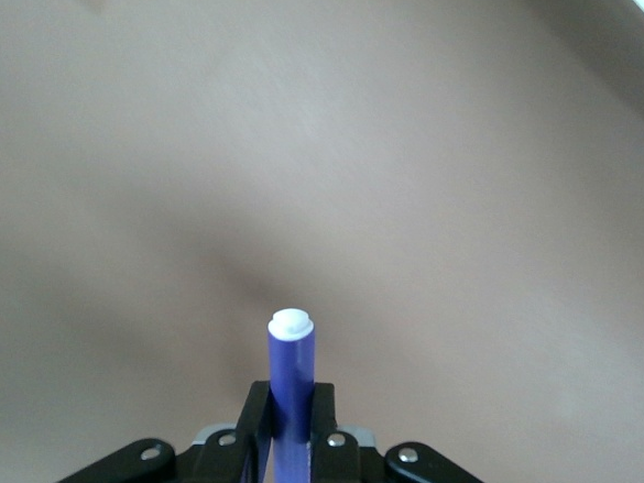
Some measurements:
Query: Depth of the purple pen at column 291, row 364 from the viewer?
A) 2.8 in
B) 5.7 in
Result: B
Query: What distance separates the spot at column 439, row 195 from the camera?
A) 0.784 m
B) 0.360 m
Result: B
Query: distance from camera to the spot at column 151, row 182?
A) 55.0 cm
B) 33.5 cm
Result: B
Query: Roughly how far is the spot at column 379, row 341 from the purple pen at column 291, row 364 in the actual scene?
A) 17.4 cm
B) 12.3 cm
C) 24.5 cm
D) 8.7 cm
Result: C
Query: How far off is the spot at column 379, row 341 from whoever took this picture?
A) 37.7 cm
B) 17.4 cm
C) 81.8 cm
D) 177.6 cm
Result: A
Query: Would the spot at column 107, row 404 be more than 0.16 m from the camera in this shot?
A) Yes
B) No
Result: A
